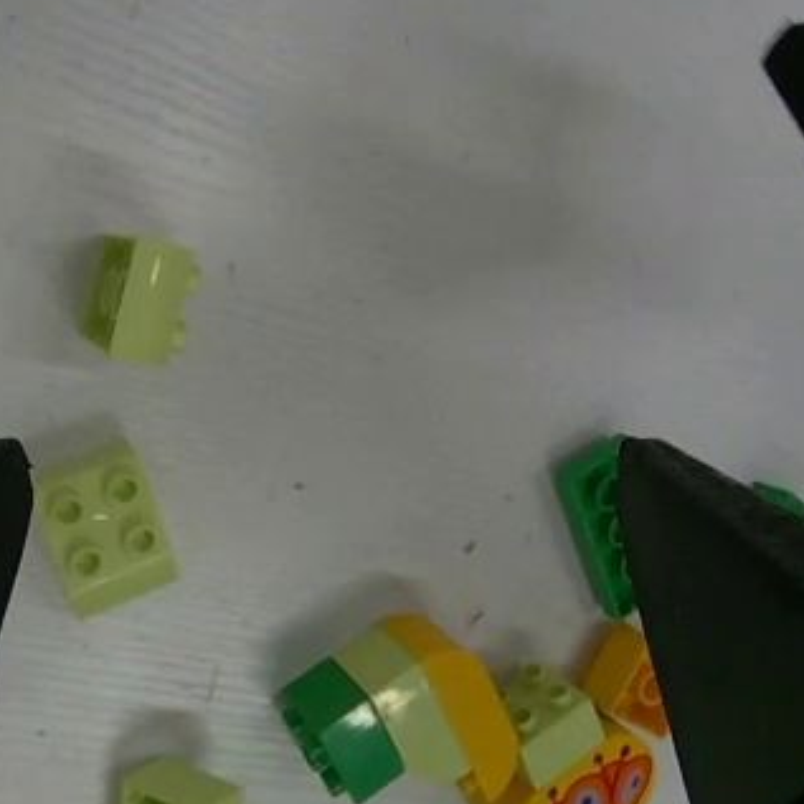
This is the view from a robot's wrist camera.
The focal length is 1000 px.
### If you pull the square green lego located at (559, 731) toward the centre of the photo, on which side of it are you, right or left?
left

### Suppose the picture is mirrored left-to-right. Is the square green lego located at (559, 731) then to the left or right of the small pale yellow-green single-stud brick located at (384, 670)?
left

